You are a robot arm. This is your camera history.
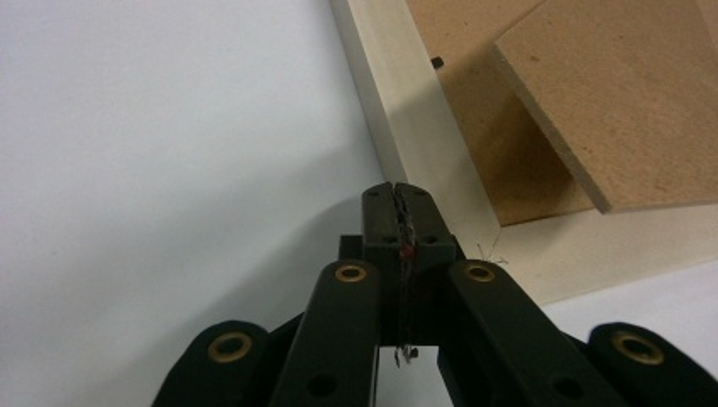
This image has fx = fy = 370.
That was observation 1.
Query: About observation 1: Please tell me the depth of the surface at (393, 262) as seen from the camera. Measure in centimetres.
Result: 7.9
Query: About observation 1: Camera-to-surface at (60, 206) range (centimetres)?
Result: 12.9
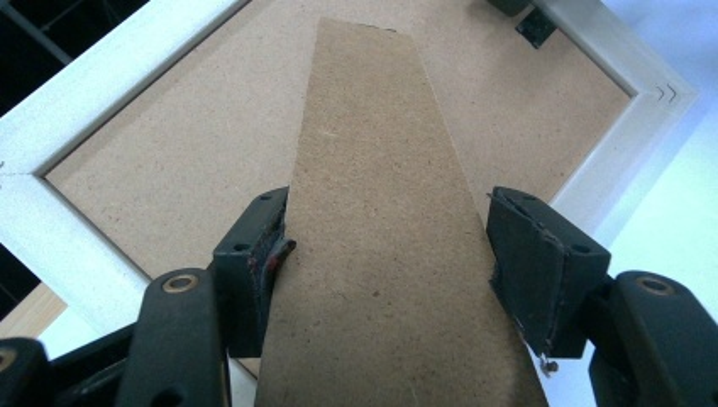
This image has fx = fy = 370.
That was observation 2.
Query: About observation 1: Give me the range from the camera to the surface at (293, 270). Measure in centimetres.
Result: 13.8
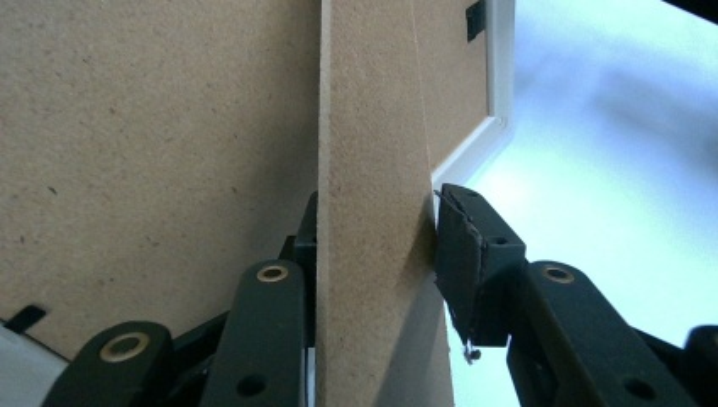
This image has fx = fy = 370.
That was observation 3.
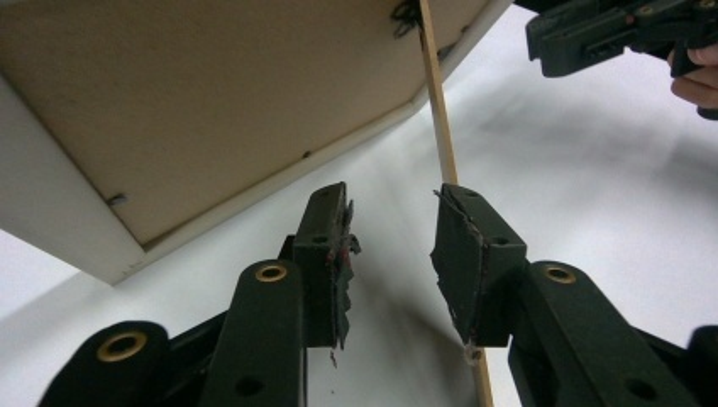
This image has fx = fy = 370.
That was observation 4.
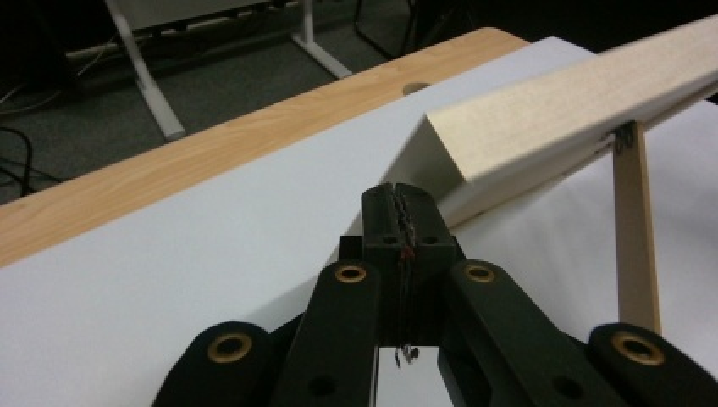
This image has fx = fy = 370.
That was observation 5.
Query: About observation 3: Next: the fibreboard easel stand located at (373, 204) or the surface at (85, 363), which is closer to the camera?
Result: surface at (85, 363)
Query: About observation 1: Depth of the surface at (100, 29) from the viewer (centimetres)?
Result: 15.4
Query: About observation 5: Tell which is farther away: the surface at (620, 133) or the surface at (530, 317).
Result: surface at (620, 133)
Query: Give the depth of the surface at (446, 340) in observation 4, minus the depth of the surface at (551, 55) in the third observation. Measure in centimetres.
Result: -10.2
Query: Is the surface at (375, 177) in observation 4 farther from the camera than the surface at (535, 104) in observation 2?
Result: Yes.
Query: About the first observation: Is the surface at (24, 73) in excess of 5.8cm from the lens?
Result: Yes.
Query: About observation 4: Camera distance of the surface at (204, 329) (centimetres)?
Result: 6.5
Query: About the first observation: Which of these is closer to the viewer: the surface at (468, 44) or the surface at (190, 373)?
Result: surface at (190, 373)
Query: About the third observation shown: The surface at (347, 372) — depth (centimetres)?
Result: 6.8
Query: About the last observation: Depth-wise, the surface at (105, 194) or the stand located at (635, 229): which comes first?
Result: stand located at (635, 229)
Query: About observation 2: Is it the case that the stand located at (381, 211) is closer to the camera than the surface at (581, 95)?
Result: Yes.
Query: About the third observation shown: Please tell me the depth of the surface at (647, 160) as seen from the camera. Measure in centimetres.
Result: 25.0
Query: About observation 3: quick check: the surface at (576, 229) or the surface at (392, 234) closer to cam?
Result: surface at (392, 234)
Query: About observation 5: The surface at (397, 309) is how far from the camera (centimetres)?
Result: 8.2
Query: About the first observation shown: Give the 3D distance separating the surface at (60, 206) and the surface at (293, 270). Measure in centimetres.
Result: 8.5
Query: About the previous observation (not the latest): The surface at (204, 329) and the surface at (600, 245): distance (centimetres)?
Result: 25.9
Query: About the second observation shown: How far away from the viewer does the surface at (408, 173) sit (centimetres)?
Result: 12.1
